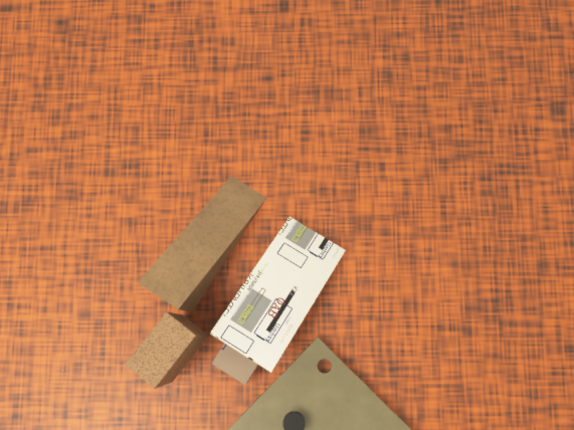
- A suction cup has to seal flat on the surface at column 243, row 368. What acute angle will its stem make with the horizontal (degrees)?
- 90°
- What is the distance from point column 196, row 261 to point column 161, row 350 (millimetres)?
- 110 mm
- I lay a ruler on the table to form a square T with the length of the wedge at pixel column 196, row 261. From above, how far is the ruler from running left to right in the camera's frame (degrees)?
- 35°
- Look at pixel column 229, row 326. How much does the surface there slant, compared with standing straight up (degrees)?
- 71°
